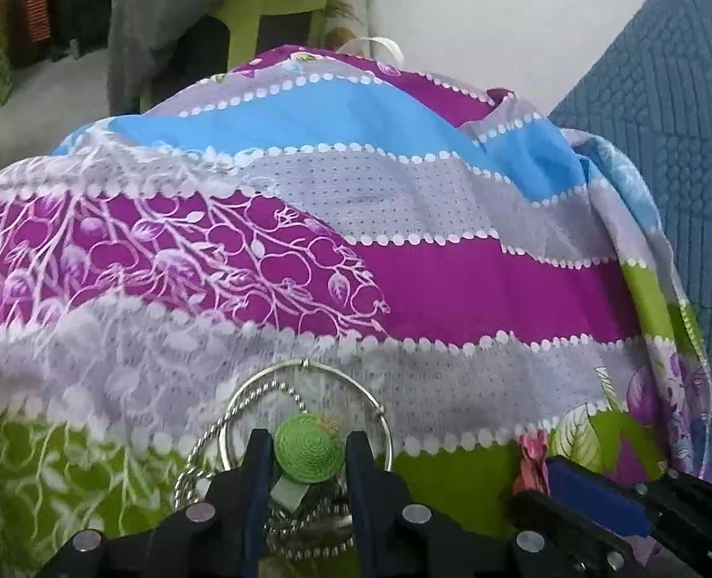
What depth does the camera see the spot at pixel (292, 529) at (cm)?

11.0

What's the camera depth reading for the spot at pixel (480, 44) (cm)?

41.9

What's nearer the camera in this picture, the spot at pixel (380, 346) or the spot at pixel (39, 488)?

spot at pixel (39, 488)

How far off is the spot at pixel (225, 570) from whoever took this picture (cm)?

5.6

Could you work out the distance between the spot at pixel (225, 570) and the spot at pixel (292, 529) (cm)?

6.1

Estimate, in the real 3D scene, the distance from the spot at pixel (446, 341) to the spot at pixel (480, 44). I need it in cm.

45.8

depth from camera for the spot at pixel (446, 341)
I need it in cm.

17.0

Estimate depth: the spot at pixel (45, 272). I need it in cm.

11.0

